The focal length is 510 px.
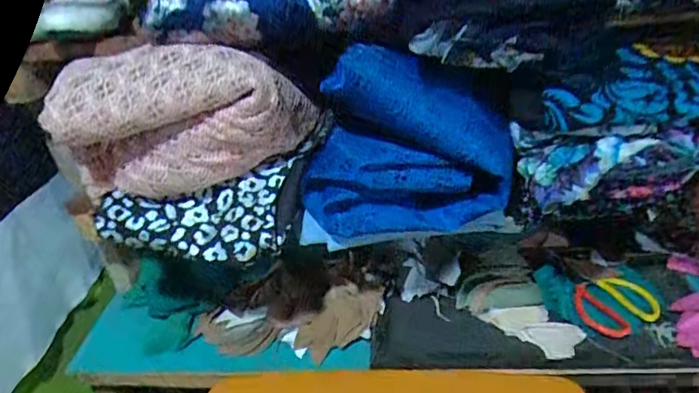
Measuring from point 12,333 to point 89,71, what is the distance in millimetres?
457

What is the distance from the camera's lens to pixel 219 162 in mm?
647

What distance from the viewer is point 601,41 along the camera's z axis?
62.0cm

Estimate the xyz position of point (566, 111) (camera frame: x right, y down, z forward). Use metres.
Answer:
(0.249, -0.098, 0.579)

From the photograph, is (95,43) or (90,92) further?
(95,43)

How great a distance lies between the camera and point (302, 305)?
2.898 ft

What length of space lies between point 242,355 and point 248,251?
247mm

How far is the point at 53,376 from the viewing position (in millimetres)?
876

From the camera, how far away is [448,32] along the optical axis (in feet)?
1.67

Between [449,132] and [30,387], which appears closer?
[449,132]

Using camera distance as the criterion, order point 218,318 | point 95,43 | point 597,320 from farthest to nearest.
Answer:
point 218,318, point 597,320, point 95,43

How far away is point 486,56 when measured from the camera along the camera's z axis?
55.9 cm

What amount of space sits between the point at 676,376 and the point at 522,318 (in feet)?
0.73

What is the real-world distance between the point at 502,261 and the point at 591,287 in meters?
0.14

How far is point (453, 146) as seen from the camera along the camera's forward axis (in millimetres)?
567

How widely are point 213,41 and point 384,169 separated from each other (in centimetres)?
25.4

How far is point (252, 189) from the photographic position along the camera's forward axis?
68.1 centimetres

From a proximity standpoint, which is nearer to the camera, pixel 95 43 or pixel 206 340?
pixel 95 43

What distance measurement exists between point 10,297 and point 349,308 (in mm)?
526

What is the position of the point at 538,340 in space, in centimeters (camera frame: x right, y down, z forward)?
(28.7, 21.8, 76.5)

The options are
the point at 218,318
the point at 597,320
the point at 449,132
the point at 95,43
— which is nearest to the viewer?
the point at 449,132

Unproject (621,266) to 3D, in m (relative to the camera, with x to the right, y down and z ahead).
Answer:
(0.460, 0.118, 0.857)

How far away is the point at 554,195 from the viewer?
58.7 cm
